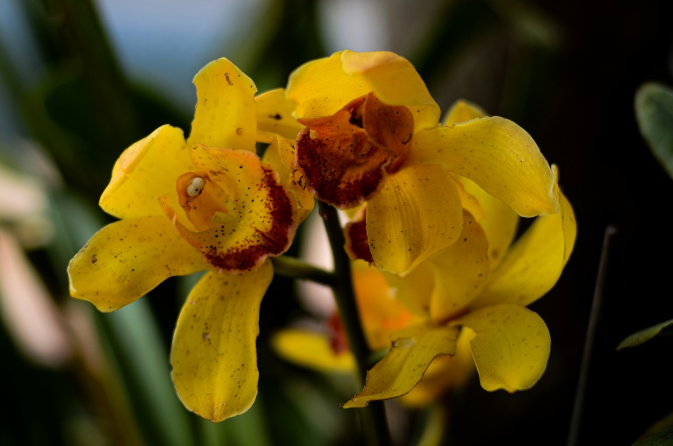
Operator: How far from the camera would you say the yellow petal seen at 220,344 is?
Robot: 18 centimeters
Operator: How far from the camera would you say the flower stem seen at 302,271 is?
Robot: 18 centimeters
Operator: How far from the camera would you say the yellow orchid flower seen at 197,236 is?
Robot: 18 centimeters
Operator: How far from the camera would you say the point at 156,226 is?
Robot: 18 centimeters
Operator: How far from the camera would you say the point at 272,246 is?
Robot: 17 centimeters
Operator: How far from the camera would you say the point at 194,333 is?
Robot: 18 centimeters
